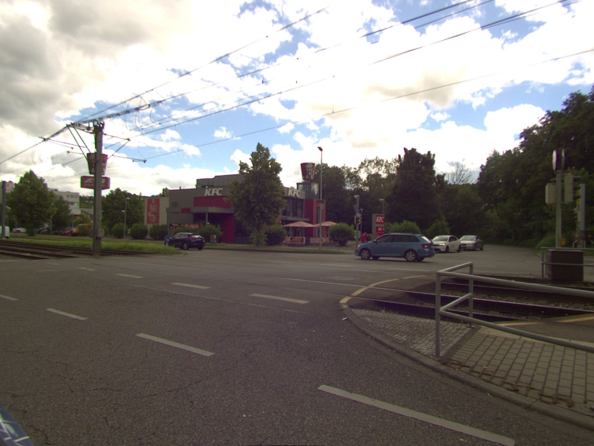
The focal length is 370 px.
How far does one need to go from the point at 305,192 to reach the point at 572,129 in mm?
32692

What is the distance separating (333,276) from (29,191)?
73.6 meters

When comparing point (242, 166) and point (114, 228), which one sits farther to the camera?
point (114, 228)

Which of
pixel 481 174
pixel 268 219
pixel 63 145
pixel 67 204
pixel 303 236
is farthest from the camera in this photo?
pixel 67 204

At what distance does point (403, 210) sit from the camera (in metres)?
52.9

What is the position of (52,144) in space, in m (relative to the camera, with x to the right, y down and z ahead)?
(-12.61, -3.94, 18.65)

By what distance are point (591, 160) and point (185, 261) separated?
40416 millimetres

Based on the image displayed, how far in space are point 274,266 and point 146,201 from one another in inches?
2060

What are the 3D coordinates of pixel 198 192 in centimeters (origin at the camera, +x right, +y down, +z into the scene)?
(-1481, -440, 5518)

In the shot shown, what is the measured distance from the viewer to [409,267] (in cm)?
1554

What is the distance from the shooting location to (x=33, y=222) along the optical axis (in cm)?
6645

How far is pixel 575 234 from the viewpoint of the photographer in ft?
85.8

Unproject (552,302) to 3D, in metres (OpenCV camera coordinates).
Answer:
(5.69, 1.72, 8.45)

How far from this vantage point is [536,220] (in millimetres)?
45724

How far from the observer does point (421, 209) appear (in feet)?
174

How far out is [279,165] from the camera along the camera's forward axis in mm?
35235

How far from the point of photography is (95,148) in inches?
824

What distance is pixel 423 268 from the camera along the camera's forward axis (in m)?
14.7

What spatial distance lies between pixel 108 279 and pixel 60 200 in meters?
80.2

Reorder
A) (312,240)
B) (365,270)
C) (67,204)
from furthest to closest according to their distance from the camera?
(67,204) → (312,240) → (365,270)

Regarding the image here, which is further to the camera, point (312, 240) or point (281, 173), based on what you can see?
point (312, 240)

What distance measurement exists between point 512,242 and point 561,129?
18178mm

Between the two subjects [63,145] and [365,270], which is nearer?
[365,270]
